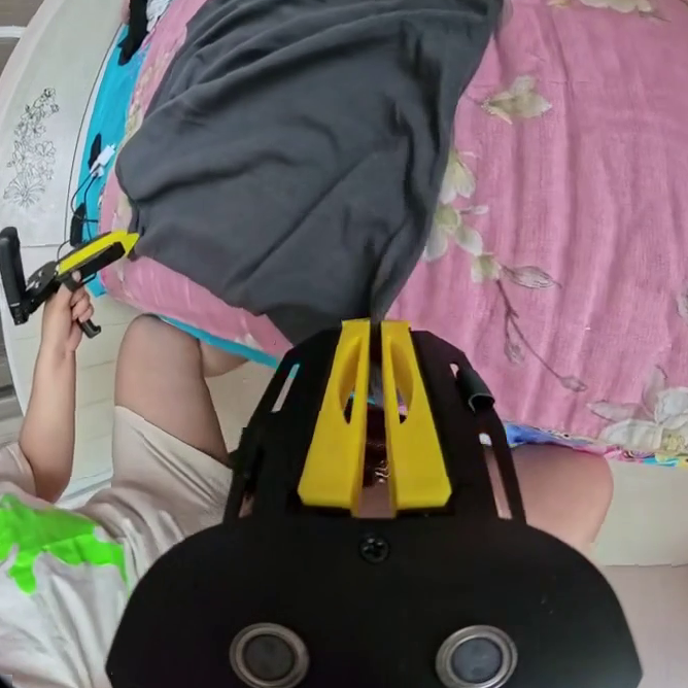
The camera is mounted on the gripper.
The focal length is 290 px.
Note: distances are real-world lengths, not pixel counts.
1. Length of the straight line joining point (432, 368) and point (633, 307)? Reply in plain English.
The actual distance between point (432, 368) and point (633, 307) is close to 102 millimeters.
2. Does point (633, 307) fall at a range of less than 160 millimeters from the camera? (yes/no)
Yes.
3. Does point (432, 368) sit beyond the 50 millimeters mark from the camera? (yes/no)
Yes.
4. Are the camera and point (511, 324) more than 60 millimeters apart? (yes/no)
Yes.
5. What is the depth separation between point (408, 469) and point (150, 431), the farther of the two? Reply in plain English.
Taking point (408, 469) as the reference, point (150, 431) is farther away by 287 millimeters.
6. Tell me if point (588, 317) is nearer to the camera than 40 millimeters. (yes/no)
No.
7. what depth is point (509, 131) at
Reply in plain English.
Looking through the camera, point (509, 131) is about 98 millimeters away.
